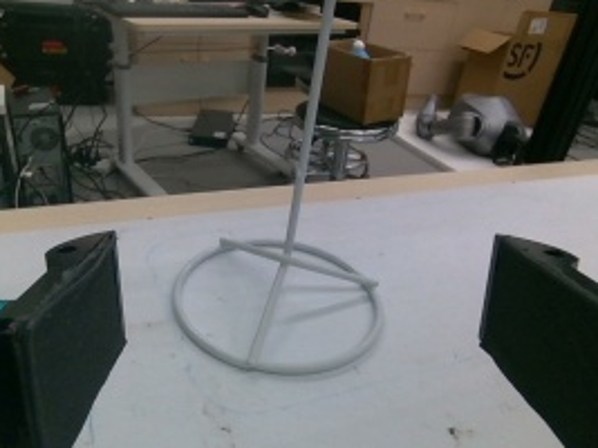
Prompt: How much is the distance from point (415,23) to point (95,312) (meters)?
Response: 3.21 meters

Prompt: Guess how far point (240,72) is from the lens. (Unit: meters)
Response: 2.06 meters

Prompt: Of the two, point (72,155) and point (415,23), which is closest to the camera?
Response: point (72,155)

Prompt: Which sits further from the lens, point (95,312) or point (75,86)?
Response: point (75,86)

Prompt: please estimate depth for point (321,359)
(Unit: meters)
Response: 0.29 meters

